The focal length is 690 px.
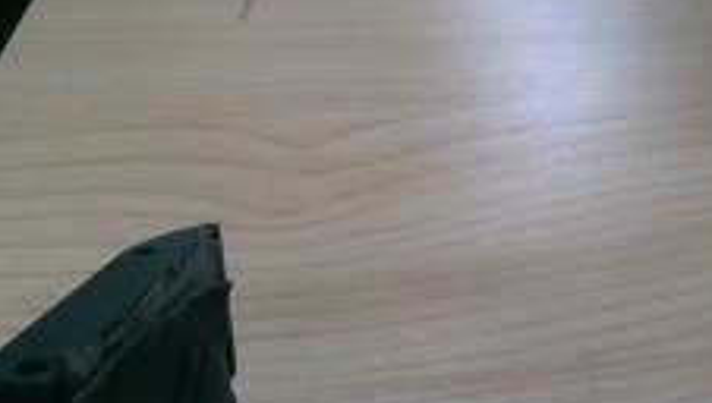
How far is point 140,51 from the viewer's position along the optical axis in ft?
0.729

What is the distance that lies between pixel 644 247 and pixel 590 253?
0.013 m

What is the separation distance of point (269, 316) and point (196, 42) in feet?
0.367

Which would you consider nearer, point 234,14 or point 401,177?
point 401,177

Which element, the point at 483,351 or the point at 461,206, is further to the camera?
the point at 461,206

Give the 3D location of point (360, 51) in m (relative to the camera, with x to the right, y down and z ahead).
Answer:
(0.002, -0.046, 0.217)

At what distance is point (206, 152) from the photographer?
0.186m

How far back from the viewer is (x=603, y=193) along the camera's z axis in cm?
16.4

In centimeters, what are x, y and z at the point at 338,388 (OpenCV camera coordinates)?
(-0.3, 3.6, 13.1)

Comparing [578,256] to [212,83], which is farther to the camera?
[212,83]

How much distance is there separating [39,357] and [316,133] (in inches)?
5.06

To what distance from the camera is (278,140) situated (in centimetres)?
18.7

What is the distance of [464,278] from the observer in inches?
5.84

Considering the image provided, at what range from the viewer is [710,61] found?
20.4 cm

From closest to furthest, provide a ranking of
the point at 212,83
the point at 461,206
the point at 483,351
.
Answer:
the point at 483,351
the point at 461,206
the point at 212,83

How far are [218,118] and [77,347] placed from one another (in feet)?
0.442

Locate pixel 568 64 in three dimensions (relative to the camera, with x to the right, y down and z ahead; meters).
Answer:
(0.066, -0.042, 0.206)

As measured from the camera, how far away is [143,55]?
0.221 metres

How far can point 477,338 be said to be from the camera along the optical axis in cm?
13.7

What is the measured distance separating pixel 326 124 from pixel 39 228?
2.87 inches

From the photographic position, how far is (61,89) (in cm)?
21.0

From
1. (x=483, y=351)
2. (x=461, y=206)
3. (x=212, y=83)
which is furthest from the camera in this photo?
(x=212, y=83)

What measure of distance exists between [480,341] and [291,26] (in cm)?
13.3
